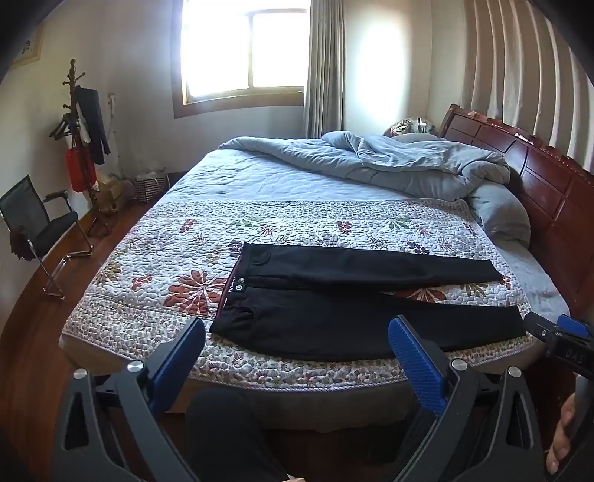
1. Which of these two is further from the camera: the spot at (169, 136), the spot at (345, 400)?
The spot at (169, 136)
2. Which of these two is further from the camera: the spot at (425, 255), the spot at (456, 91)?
The spot at (456, 91)
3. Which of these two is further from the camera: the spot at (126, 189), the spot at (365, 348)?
The spot at (126, 189)
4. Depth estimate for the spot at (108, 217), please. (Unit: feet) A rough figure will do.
6 ft
